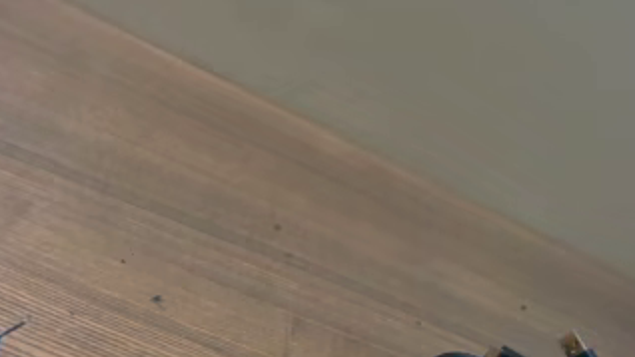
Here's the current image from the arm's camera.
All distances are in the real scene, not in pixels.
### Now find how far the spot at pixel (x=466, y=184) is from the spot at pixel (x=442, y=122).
0.076 m.

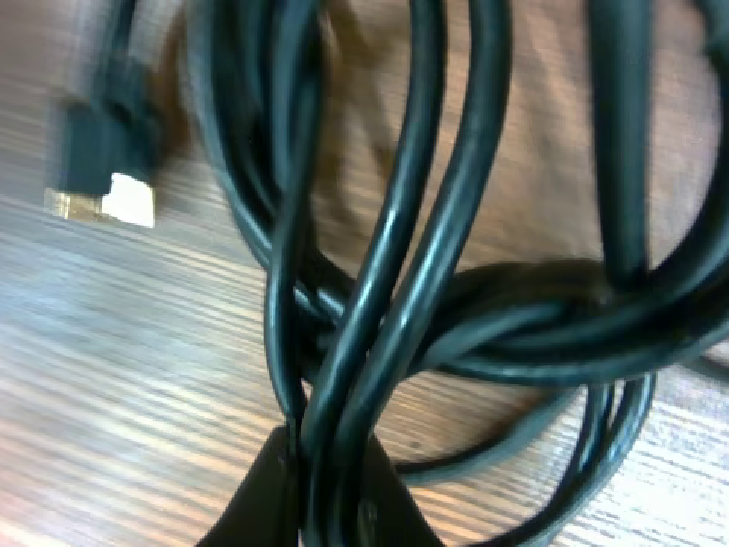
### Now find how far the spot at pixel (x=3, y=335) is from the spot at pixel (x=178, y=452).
0.070 m.

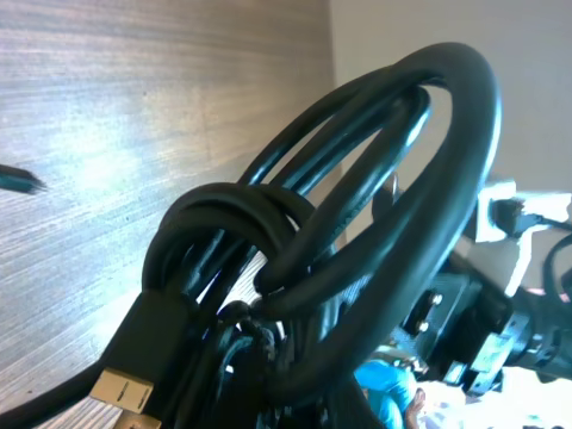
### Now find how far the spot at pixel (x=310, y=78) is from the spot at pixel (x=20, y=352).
0.632 m.

